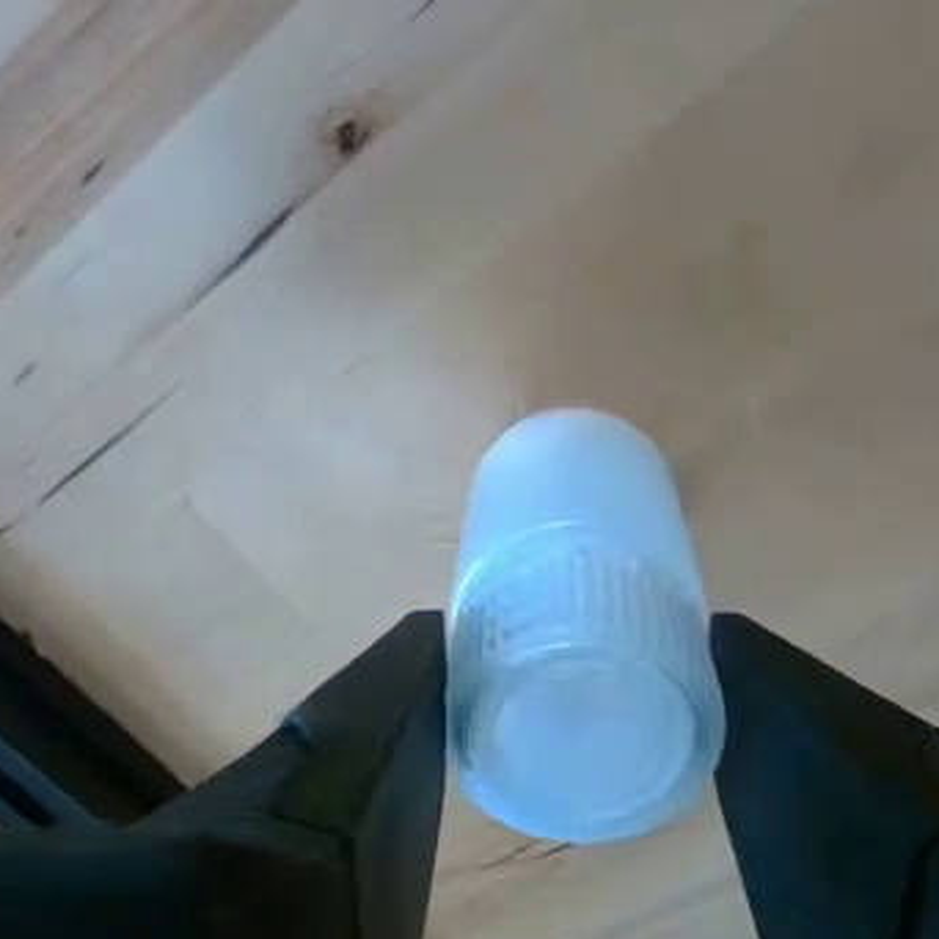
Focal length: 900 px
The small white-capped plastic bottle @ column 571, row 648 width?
Roughly 29 mm.

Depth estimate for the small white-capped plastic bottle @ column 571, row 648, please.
Roughly 91 mm.

